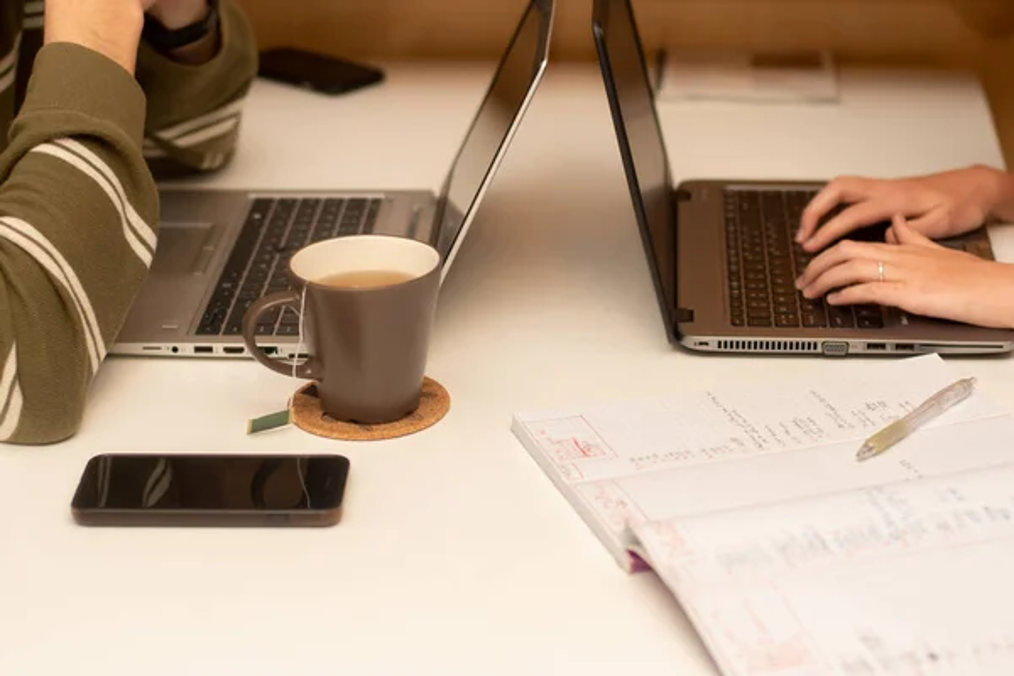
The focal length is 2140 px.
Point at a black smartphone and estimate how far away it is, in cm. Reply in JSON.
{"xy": [210, 490], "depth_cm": 112.3}
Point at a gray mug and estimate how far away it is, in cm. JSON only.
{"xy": [359, 323], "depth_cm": 114.9}
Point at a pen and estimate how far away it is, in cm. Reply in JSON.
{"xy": [915, 418], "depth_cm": 117.2}
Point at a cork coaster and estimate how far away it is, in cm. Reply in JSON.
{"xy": [369, 431], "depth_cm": 118.4}
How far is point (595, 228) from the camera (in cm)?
148.9
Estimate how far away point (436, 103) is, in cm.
176.8
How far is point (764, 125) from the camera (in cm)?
170.2
